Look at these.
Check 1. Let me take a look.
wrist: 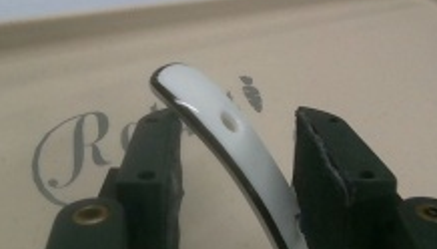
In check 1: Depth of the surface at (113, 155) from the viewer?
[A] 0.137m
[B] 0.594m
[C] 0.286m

[A]

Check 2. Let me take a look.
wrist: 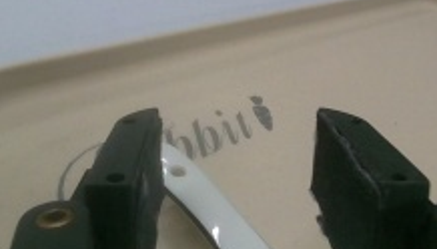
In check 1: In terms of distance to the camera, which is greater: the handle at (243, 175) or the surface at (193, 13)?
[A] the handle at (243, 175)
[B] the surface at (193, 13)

[B]

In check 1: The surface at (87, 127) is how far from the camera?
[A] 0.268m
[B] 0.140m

[B]

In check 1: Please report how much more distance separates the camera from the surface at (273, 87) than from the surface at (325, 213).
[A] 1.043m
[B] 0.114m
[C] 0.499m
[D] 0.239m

[B]

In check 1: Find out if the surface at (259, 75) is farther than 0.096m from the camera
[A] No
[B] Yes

[B]

